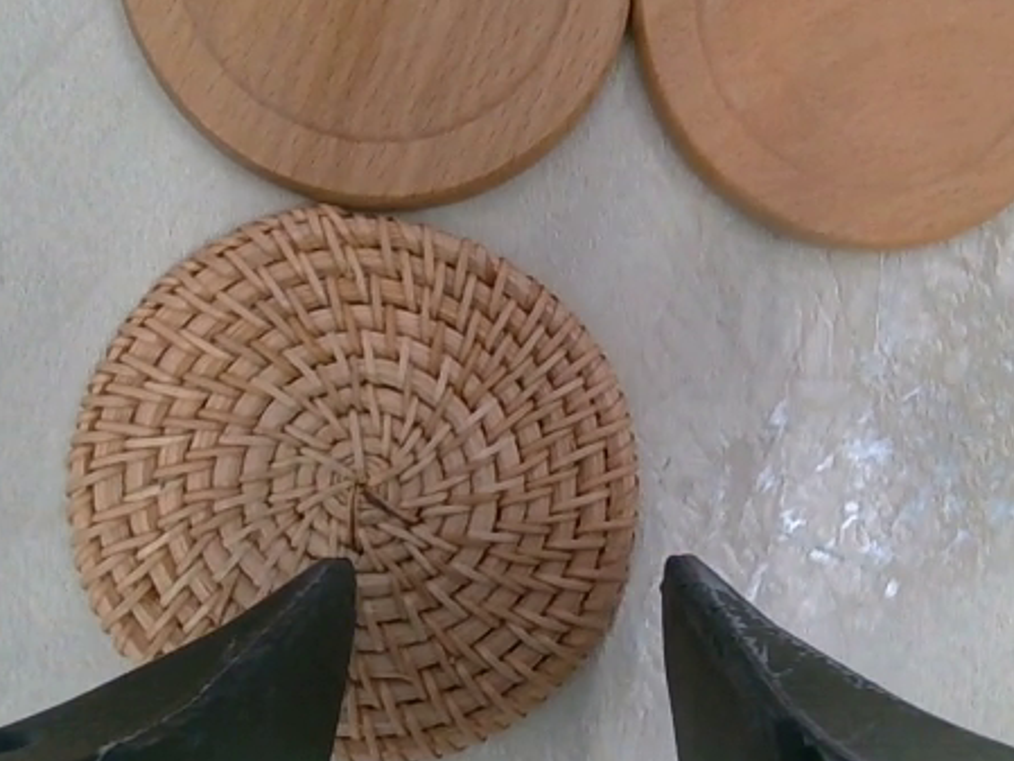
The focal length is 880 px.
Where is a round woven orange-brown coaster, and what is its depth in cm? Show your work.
Pixel: (342, 385)
Opposite edges: (106, 354), (615, 605)
Span in the image = sqrt((615 - 106)^2 + (605 - 354)^2) = 568 px
Real span ≈ 10.0 cm
Depth = focal length * real span / span in the image = 880 * 10.0 / 568 = 15.5 cm
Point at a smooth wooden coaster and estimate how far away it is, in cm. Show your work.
Pixel: (387, 41)
Opposite edges: (141, 42), (619, 42)
Span in the image = 619 - 141 = 478 px
Real span ≈ 8.4 cm
Depth = focal length * real span / span in the image = 880 * 8.4 / 478 = 15.5 cm
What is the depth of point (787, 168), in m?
0.164
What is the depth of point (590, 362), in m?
0.160
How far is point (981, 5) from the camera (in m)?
0.169
